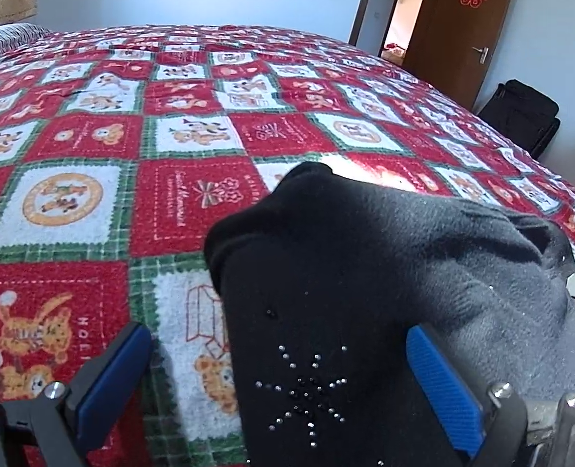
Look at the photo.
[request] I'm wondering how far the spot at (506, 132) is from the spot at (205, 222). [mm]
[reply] 2330 mm
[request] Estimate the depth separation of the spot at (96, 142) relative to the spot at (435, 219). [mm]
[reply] 70 mm
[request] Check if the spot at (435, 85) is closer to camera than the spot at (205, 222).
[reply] no
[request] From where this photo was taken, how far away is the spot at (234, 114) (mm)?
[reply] 300 mm
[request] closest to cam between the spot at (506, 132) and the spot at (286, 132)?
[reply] the spot at (286, 132)
